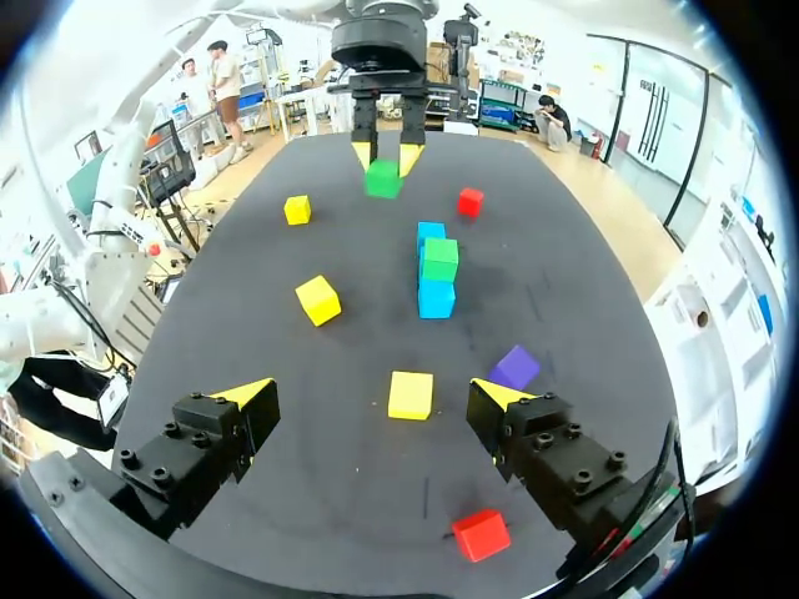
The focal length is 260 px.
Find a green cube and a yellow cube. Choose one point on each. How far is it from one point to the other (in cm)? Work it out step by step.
Green cube: pixel (440, 262), depth ≈ 22.3 cm
Yellow cube: pixel (317, 296), depth ≈ 23.7 cm
Gap in the image plane ≈ 11.3 cm
Depth gap = 23.7 - 22.3 = 1.4 cm
Straight-line distance = √(gap in the image plane² + depth gap²) = √(11.3² + 1.4²) = 11.4 cm
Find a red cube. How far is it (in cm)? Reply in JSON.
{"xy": [470, 202], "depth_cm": 34.7}
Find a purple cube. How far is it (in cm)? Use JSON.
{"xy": [517, 368], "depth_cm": 18.4}
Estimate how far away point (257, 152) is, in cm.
268.6
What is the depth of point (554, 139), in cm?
261.3
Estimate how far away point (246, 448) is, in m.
0.067
